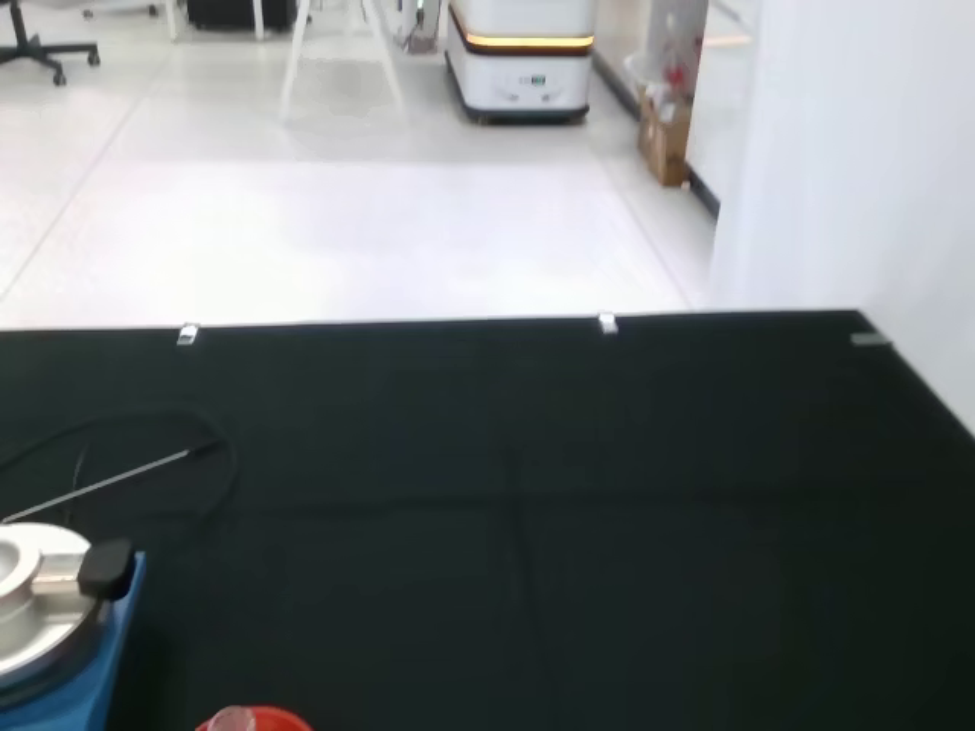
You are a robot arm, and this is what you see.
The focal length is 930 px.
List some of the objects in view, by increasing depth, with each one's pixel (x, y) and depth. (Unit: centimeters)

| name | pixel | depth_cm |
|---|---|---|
| silver metal round device | [49, 629] | 59.3 |
| brown cardboard box | [663, 145] | 353.6 |
| white mobile robot | [518, 60] | 369.7 |
| black office chair | [26, 47] | 397.8 |

